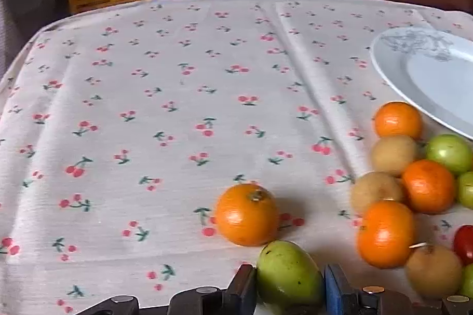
Once the picture is given a quarter turn to the left, is the brown fruit at [372, 188] positioned lower or higher than the orange at [245, 211]?
(a) lower (b) higher

(b) higher

A curtain drawn sideways across the camera's view hides the brown fruit at [372, 188] sooner than the orange at [245, 211]. Was it drawn from the left or right?
(a) left (b) right

(b) right

If the two were slid sideways, each keeping its distance from the camera, until they overlapped in the picture, which of the brown fruit at [372, 188] or the green fruit at [291, 286] would be on top?
(a) the green fruit (b) the brown fruit

(a) the green fruit

To approach the plate at [467, 87], should a gripper at the image's centre head left or right in the picture?
(a) right (b) left

(a) right

If this photo were turned upside down, which would then appear lower in it: the brown fruit at [372, 188] or the green fruit at [291, 286]?
(a) the brown fruit (b) the green fruit

(a) the brown fruit

